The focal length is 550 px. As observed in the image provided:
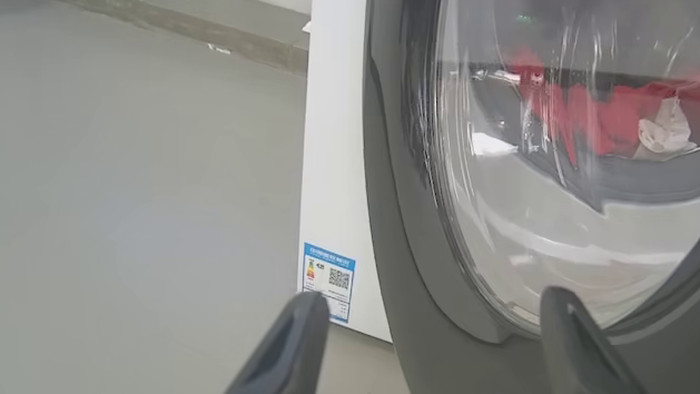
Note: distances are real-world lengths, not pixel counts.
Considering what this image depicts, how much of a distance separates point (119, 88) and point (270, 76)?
317mm

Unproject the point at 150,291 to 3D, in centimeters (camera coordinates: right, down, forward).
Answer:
(-25.1, 12.2, 74.1)

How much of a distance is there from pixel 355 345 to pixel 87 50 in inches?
41.24

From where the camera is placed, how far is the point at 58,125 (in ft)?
3.50

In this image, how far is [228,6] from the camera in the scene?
1.40 metres

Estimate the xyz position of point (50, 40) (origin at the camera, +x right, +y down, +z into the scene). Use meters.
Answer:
(-0.699, -0.368, 1.403)

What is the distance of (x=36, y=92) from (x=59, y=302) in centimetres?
62.1

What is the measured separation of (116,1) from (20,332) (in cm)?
101.7

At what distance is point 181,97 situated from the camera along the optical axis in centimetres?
119.7

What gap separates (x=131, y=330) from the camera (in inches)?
27.08

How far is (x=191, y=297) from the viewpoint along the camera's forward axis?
73.4 cm

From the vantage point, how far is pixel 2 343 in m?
0.66

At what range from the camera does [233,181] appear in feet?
3.11

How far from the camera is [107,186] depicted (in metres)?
0.92

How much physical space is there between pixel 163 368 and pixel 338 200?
0.28 meters

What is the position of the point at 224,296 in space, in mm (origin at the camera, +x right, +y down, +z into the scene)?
(-160, 131, 739)

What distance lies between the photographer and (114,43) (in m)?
1.41
